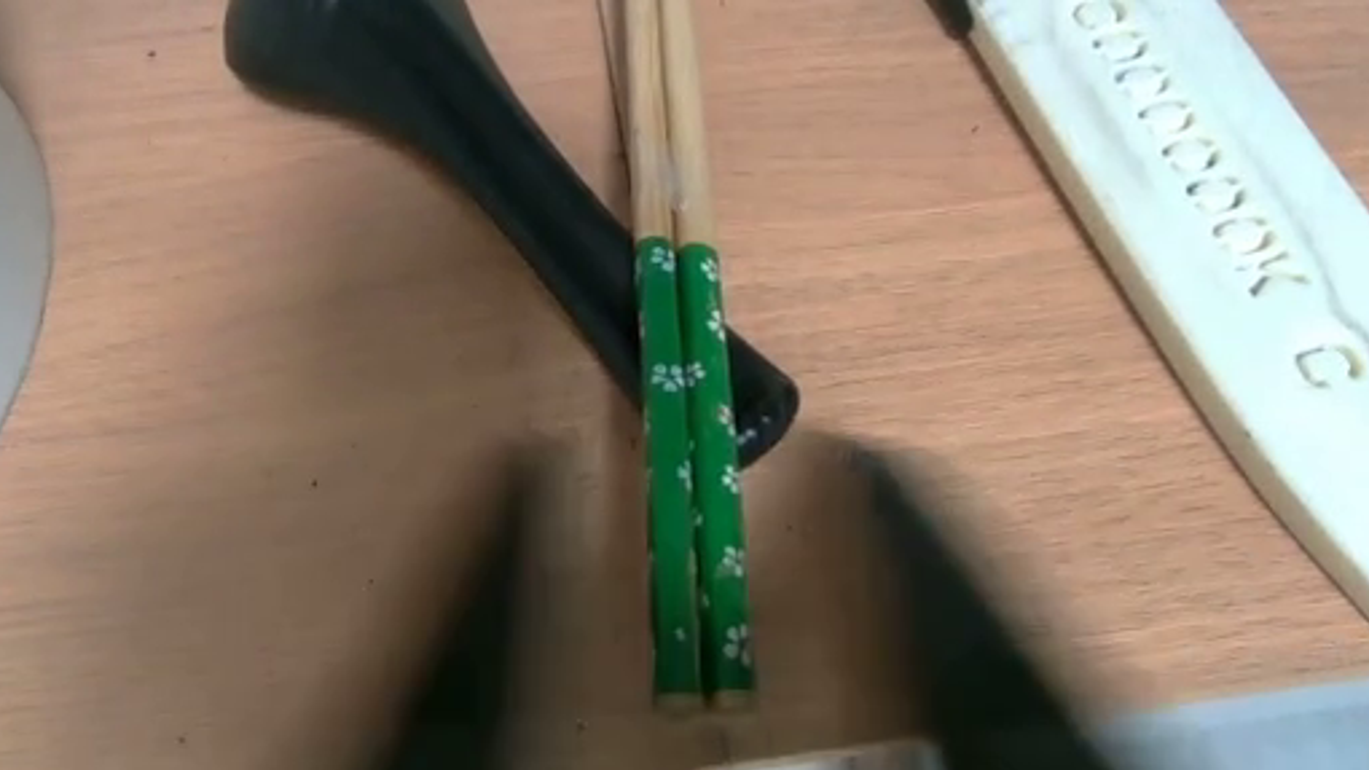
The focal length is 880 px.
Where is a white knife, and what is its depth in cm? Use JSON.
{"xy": [1233, 242], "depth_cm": 15.8}
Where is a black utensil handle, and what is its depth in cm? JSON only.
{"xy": [508, 189], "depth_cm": 16.0}
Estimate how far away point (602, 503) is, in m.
0.156
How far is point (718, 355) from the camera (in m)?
0.137
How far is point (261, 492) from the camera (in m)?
0.161
